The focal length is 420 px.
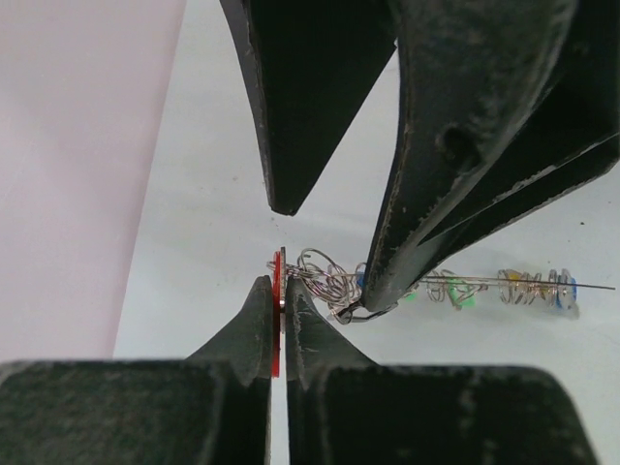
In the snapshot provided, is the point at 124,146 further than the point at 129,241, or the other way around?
the point at 129,241

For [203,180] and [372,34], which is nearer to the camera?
[372,34]

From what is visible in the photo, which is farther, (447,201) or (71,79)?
(71,79)

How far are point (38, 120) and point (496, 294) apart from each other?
1.873ft

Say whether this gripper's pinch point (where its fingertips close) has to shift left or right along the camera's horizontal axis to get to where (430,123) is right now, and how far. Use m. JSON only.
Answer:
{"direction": "right", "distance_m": 0.031}

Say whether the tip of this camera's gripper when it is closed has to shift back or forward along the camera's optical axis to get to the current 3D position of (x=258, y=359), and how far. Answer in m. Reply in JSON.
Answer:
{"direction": "back", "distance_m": 0.073}

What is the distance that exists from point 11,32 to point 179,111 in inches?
8.82

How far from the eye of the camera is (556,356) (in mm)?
317

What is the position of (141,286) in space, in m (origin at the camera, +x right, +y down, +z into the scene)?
(-0.265, 0.084, 0.640)

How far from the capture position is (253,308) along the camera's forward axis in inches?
4.28

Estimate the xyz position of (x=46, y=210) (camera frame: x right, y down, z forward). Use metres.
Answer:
(-0.367, -0.030, 0.555)

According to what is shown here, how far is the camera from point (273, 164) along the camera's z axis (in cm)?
13.7

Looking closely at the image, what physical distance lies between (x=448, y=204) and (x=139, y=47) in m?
0.65

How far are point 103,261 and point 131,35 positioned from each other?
0.34 metres

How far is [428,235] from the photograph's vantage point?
0.11 meters

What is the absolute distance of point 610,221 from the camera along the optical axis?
30.6 cm

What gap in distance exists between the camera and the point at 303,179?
0.492 ft

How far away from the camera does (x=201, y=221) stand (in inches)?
22.40

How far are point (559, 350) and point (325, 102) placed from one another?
289mm

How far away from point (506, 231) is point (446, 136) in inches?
11.87

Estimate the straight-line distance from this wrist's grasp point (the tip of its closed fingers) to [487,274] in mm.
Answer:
254

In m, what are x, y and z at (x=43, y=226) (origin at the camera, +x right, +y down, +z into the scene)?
(-0.372, -0.009, 0.557)

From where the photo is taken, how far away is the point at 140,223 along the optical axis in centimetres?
65.7

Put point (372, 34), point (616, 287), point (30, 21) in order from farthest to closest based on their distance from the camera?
point (30, 21) → point (616, 287) → point (372, 34)

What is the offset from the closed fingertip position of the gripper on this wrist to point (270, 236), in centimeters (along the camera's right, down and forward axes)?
(-3.7, -1.4, 34.2)

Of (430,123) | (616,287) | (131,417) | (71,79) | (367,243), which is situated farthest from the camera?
(71,79)

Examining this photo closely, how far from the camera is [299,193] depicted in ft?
0.51
